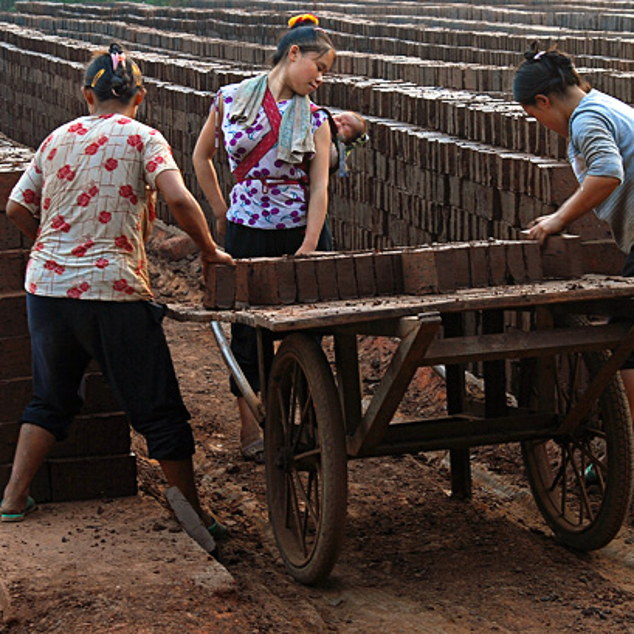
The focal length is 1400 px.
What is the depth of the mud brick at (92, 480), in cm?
516.4
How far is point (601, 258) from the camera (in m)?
5.941
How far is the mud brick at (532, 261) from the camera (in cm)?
459.8
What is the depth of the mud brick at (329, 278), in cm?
444.5
